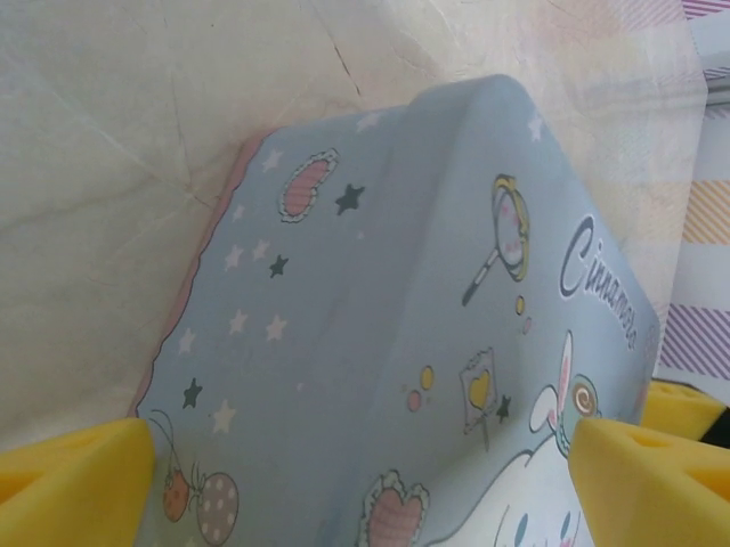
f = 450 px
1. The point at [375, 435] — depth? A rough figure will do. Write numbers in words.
three inches
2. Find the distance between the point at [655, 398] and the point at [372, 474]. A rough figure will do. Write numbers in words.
eight inches
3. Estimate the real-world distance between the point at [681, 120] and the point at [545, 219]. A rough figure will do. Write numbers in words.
twenty-one inches
